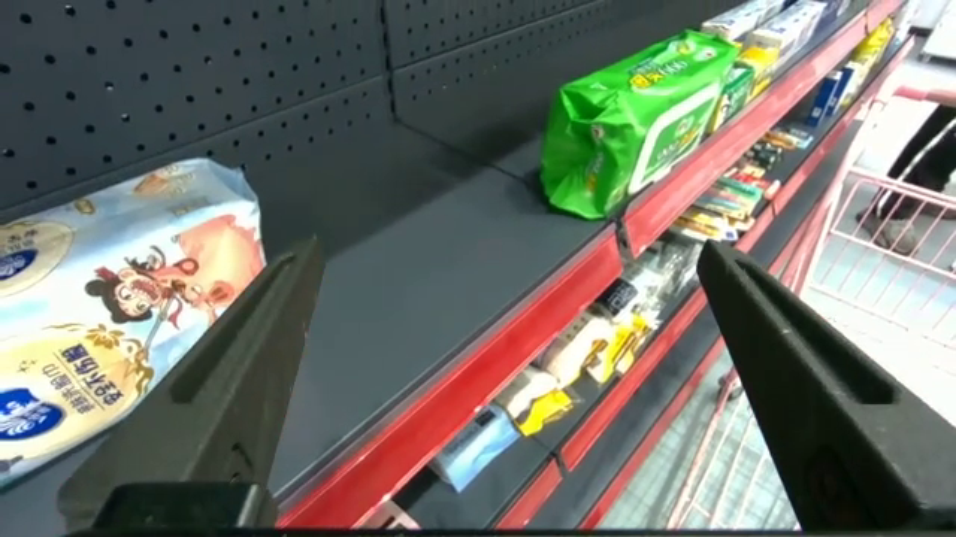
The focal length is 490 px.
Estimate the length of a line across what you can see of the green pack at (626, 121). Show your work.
True size: about 21.7 cm
Opposite edges: (543, 180), (735, 46)
Size in pixels = sqrt((735 - 543)^2 + (180 - 46)^2) = 234 px
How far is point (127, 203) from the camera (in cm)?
27.4
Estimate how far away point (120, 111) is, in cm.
39.2
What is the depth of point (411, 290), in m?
0.367
